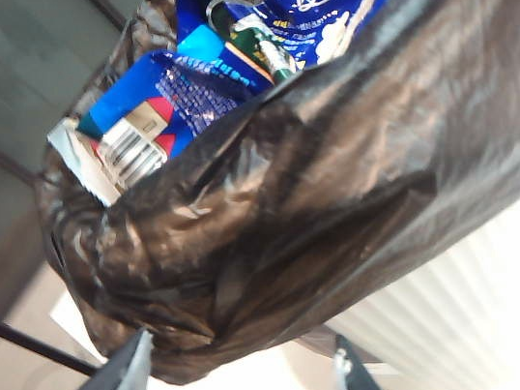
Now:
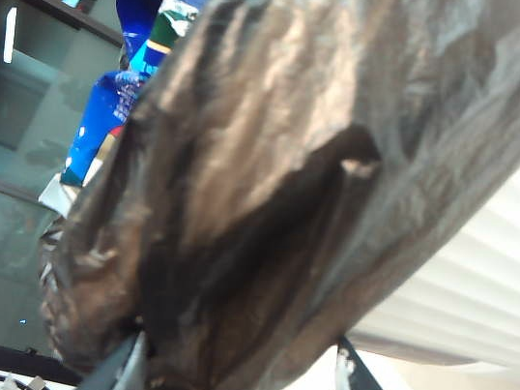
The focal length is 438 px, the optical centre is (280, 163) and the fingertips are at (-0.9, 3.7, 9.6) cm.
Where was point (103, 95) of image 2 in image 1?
[151, 68]
